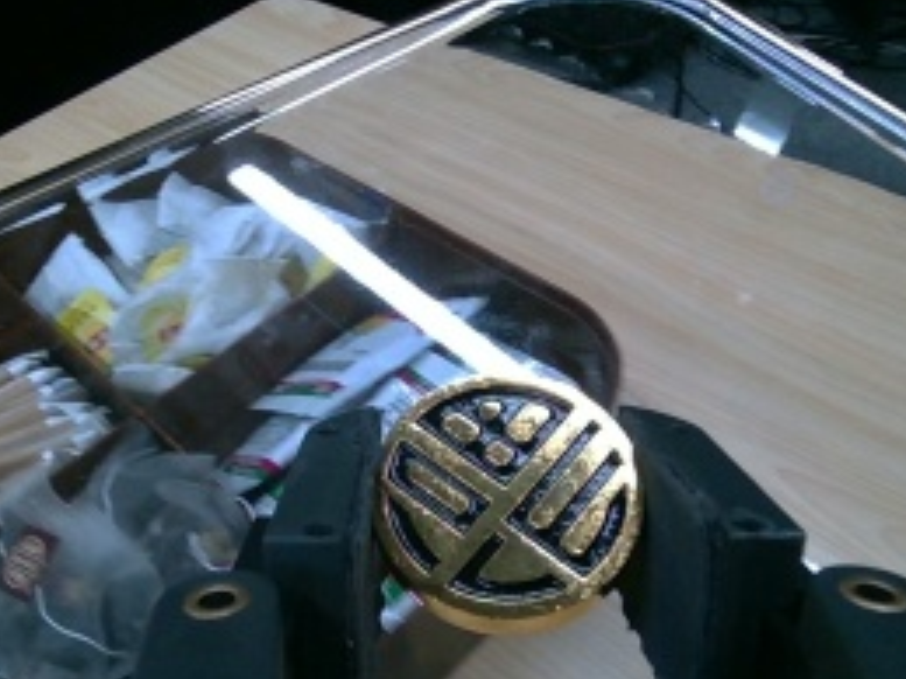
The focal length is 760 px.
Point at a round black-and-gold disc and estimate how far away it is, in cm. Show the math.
Pixel: (508, 484)
Endpoints: (507, 379), (507, 631)
Size in pixels = 631 - 379 = 252 px
True size ≈ 3.1 cm
Distance from the camera = focal length × true size / size in pixels = 760 × 3.1 / 252 = 9.3 cm
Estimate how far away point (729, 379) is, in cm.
31.3
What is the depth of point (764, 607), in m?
0.071
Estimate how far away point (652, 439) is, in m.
0.089
